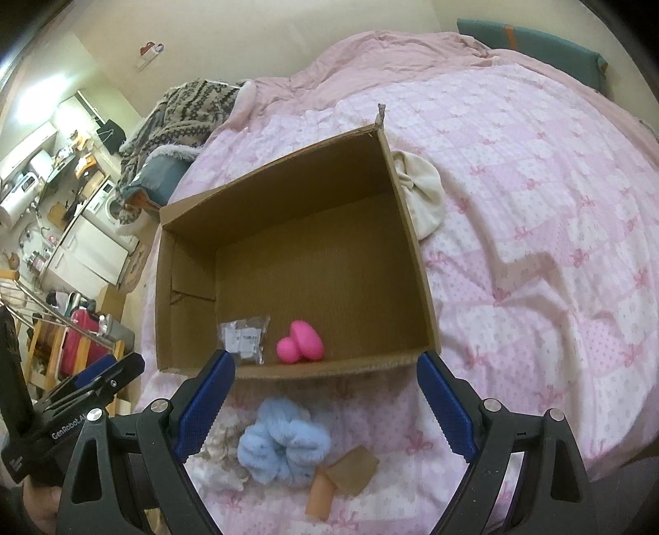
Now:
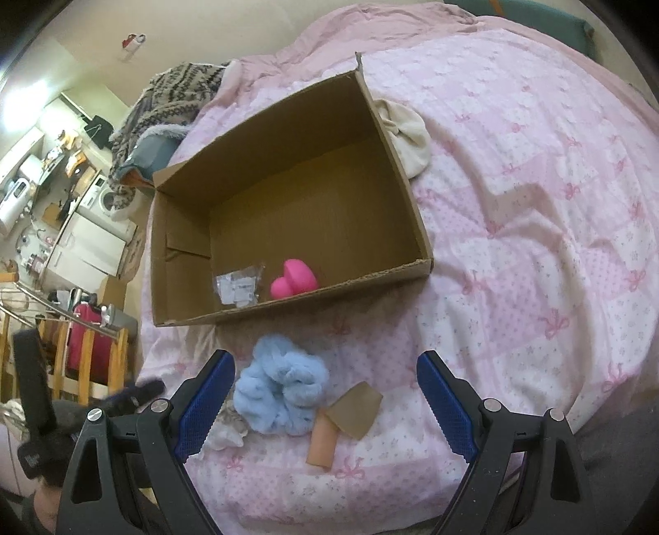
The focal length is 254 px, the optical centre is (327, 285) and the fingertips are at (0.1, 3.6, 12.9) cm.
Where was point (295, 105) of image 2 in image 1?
[311, 159]
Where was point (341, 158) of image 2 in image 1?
[354, 214]
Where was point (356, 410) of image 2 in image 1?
[353, 470]
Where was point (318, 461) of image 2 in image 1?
[316, 513]
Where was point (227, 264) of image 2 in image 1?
[232, 311]
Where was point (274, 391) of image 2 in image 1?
[277, 449]
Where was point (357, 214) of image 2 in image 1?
[366, 279]
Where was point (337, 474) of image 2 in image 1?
[333, 524]
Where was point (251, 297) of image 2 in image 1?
[255, 349]
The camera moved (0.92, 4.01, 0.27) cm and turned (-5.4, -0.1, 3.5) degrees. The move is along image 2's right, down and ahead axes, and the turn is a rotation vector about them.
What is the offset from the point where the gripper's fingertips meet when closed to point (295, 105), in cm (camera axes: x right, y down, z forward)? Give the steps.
In image 1: (311, 159)
Lens distortion: too large to triangulate
Depth by eye ≈ 19.9 cm
Right of the camera ≈ -3.1 cm
Down from the camera ≈ -17.4 cm
From the fingertips = (right, down, depth) − fingertips = (-3.1, -17.4, 19.9) − (0.1, 3.6, 12.9) = (-3.2, -21.0, 7.0) cm
Between the fingers? no
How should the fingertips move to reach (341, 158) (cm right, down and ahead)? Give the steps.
In image 1: (354, 214)
Lens distortion: too large to triangulate
Depth by eye ≈ 27.7 cm
Right of the camera ≈ 1.7 cm
Down from the camera ≈ -15.2 cm
From the fingertips = (right, down, depth) − fingertips = (1.7, -15.2, 27.7) − (0.1, 3.6, 12.9) = (1.6, -18.8, 14.8) cm
Between the fingers? no
